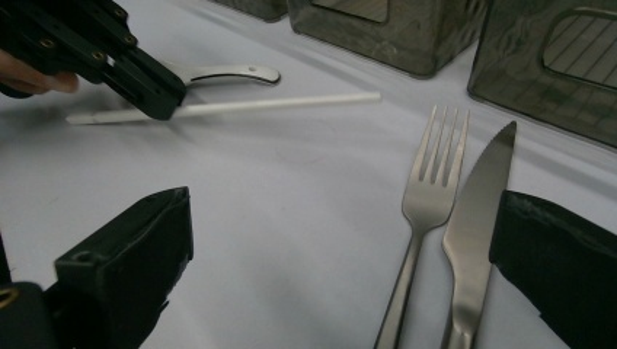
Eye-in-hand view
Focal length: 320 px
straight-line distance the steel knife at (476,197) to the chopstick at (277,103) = 14 cm
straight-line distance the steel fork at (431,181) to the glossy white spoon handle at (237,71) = 16 cm
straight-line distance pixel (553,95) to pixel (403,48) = 9 cm
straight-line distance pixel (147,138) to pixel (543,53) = 25 cm
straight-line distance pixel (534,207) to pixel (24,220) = 26 cm
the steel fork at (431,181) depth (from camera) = 16 cm
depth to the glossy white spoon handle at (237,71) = 24 cm
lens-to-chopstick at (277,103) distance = 23 cm
